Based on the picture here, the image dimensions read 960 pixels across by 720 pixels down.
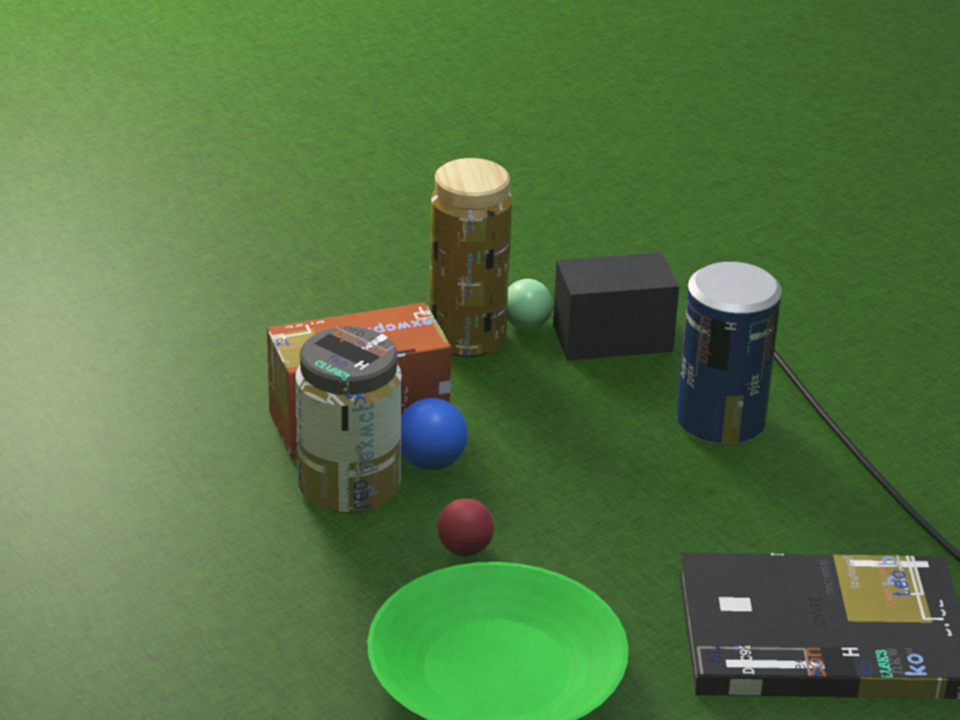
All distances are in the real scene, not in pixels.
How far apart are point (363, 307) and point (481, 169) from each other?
0.175m

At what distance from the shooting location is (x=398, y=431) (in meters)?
1.532

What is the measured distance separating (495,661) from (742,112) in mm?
810

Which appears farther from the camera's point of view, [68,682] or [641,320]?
[641,320]

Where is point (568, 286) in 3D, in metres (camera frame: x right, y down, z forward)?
(0.067, -0.056, 1.689)

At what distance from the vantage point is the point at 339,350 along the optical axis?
150.7 cm

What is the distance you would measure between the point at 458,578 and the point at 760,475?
0.860 feet

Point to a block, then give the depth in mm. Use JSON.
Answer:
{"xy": [615, 306], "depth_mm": 1693}

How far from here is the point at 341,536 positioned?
1524 mm

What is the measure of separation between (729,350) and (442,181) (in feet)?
0.816

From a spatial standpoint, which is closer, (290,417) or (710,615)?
(710,615)

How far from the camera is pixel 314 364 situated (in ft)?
4.895

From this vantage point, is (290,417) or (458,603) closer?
(458,603)

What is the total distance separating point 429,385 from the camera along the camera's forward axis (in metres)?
1.600

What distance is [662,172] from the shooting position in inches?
77.42

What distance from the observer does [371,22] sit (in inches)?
86.82

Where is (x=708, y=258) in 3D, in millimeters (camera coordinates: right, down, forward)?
(189, -84, 1846)

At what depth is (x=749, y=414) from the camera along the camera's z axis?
161.0 cm
